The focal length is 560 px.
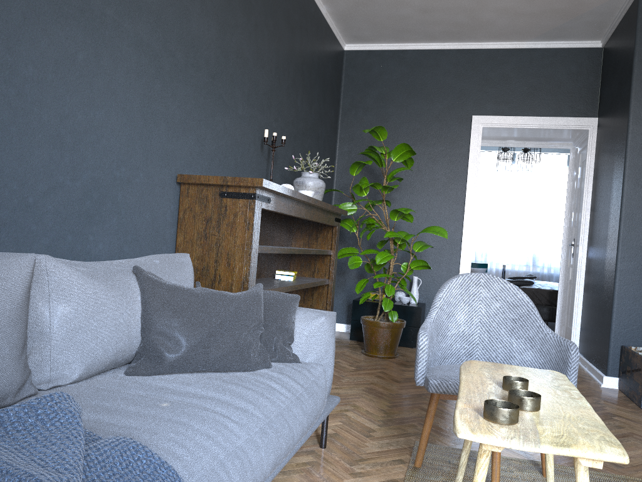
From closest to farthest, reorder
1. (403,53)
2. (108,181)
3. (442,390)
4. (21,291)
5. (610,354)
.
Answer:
(21,291) → (442,390) → (108,181) → (610,354) → (403,53)

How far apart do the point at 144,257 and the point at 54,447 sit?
4.16ft

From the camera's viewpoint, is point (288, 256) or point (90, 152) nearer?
point (90, 152)

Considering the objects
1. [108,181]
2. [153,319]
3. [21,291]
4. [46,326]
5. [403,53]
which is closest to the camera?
[21,291]

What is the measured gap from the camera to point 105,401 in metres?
1.46

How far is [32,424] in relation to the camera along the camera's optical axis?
1.04m

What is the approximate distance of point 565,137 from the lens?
5.91m

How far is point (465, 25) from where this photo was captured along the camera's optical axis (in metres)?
5.11

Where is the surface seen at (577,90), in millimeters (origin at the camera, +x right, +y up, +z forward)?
(2437, 1516, 5278)

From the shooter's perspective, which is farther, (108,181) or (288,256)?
(288,256)

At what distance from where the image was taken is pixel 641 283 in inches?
161

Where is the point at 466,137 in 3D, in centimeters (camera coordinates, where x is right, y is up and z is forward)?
(145, 112, 553)

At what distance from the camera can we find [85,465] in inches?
40.2

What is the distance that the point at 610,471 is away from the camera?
7.96ft

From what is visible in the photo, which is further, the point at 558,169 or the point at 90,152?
the point at 558,169

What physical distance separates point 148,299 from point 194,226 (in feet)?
3.24

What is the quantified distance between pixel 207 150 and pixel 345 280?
3033 millimetres

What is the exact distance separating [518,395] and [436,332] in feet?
3.53

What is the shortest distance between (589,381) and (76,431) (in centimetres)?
418

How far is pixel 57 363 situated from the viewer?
1.57 metres

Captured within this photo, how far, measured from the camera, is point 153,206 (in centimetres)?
258

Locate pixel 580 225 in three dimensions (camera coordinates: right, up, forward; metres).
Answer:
(2.69, 0.25, 5.78)

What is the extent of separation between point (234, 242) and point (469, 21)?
3.54 metres
